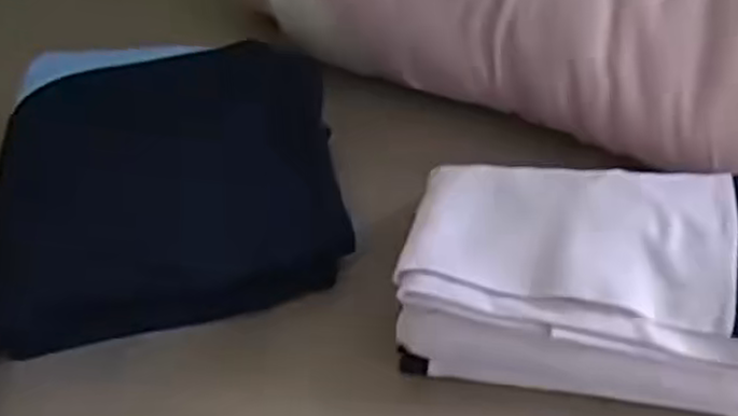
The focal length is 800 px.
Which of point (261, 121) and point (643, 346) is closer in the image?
point (643, 346)

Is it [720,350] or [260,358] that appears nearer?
[720,350]

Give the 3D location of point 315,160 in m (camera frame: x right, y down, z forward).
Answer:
(-0.043, -0.039, 0.639)

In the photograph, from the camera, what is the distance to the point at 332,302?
24.65 inches

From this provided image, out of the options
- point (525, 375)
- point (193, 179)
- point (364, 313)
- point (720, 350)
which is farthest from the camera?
point (364, 313)

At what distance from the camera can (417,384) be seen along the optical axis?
0.546 metres

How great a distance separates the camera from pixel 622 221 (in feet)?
1.652

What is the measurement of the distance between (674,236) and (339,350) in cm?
26.4

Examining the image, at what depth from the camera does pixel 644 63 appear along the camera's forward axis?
0.582 m

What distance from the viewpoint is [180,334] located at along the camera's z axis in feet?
1.791

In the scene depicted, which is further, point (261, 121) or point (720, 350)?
point (261, 121)

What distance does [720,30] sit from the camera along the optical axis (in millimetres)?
562

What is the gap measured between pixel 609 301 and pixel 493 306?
0.224 ft

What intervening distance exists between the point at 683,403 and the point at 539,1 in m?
0.309

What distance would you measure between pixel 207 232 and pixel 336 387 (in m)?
0.153

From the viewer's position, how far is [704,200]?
1.668ft

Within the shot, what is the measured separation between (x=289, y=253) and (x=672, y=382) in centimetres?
28.9

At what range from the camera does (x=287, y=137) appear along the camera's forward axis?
632mm

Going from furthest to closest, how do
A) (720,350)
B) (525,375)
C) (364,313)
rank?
(364,313), (525,375), (720,350)

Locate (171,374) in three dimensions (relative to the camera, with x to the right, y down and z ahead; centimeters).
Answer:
(-12.9, 10.9, 53.4)

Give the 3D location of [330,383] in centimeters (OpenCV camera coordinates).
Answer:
(-2.9, 13.1, 60.9)

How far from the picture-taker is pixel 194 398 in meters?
0.538

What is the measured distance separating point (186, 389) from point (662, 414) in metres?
0.306
